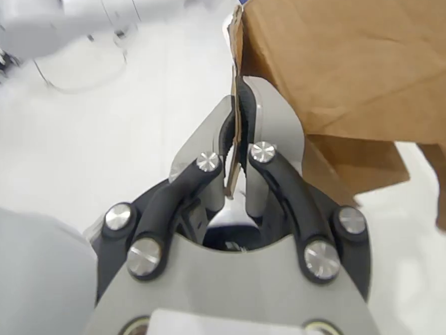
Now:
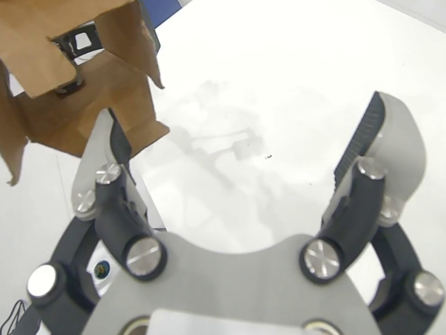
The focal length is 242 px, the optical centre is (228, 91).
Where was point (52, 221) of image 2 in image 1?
[145, 159]
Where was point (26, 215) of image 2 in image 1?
[126, 148]
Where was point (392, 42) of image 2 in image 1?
out of view
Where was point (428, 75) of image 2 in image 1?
out of view
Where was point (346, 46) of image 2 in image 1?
out of view
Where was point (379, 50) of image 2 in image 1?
out of view
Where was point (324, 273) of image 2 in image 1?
on the gripper
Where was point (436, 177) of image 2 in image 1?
out of view
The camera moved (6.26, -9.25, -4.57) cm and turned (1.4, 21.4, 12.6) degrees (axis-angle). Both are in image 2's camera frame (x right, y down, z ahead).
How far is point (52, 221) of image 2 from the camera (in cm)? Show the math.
Same point in image 1: (145, 159)
Lens distortion: too large to triangulate
Estimated depth ≈ 115.1 cm
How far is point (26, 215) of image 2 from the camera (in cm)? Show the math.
Same point in image 1: (126, 148)
Lens distortion: too large to triangulate
Estimated depth ≈ 121.0 cm
